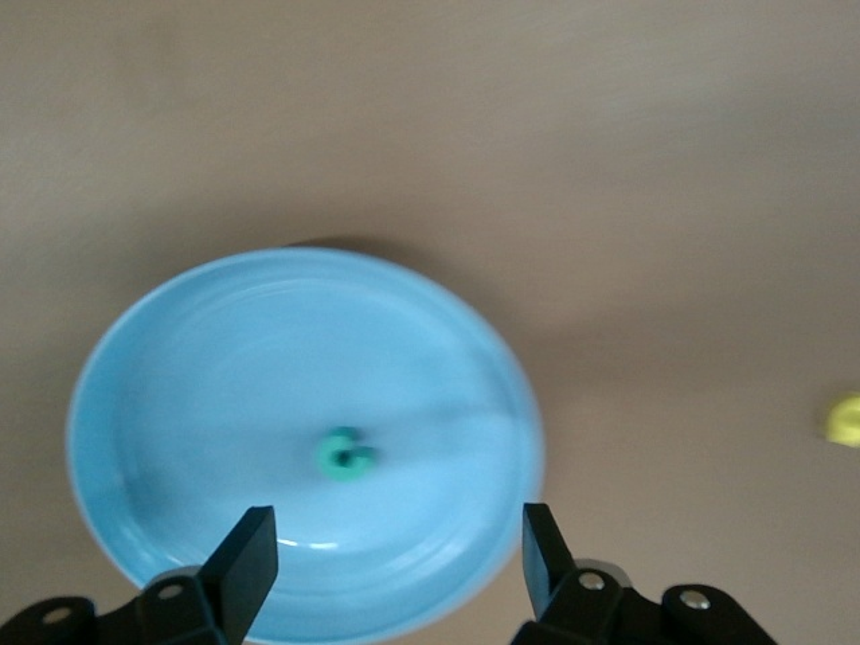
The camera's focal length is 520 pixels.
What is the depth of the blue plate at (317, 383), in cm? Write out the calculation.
Physical size ≈ 20.0 cm
Edge pixels: (98, 345), (515, 541)
Apparent size = sqrt((515 - 98)^2 + (541 - 345)^2) = 461 px
Distance = focal length * physical size / apparent size = 520 * 20.0 / 461 = 22.6 cm
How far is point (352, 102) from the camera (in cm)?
20.4
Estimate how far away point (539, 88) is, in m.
0.207
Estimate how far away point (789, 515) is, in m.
0.285
